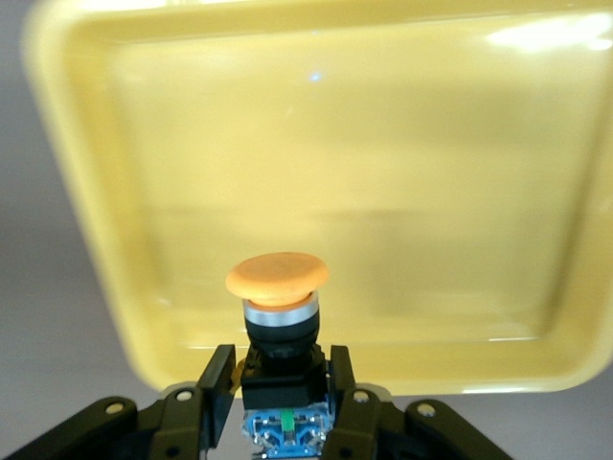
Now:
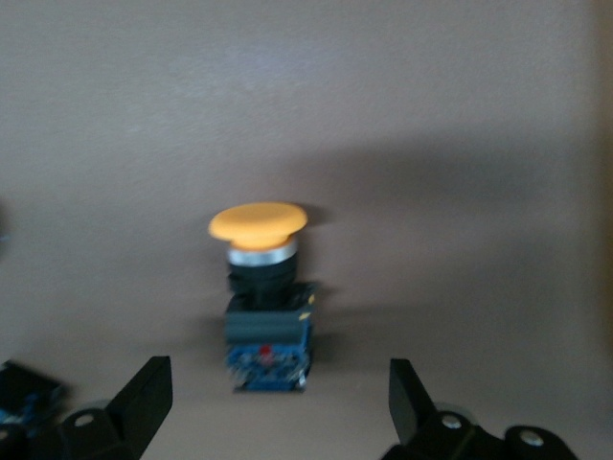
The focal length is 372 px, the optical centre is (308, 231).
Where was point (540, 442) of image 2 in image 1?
on the gripper
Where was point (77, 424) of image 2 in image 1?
on the gripper
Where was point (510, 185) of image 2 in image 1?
[36, 211]
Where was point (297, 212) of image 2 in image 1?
moved
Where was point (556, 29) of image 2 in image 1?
[39, 123]
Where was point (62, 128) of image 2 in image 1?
out of view
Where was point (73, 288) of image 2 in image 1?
out of view
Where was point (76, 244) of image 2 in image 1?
out of view
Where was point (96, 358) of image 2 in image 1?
out of view
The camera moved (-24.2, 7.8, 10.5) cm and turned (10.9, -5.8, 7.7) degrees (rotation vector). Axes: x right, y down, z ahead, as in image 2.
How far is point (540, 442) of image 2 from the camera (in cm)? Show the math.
Same point in image 1: it moves with the camera, so can't triangulate
Depth ≈ 9.3 cm
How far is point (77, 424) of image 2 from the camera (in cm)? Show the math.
Same point in image 1: it moves with the camera, so can't triangulate
Depth ≈ 10.2 cm
